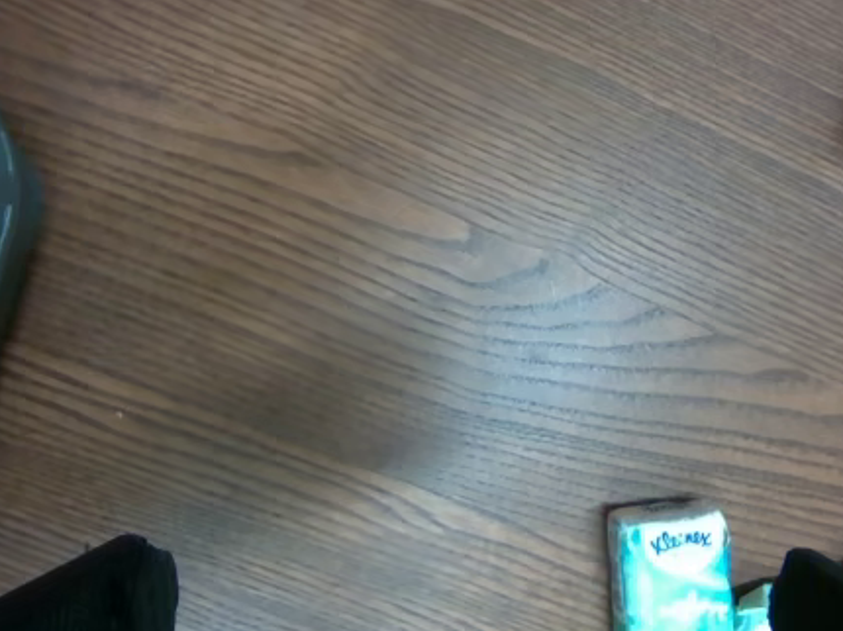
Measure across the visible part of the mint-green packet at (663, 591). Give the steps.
True size ≈ 5.2 cm
Edges: (613, 594), (731, 587)
Size in the image = √((731 - 613)² + (594 - 587)²) = 118 px
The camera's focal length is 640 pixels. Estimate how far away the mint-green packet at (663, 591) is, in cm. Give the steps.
Distance from the camera = focal length × true size / size in the image = 640 × 5.2 / 118 = 28.2 cm
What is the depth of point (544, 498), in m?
0.30
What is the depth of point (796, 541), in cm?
32.5
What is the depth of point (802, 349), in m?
0.32
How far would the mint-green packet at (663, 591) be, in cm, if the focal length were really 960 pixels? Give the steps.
Distance from the camera = focal length × true size / size in the image = 960 × 5.2 / 118 = 42.3 cm
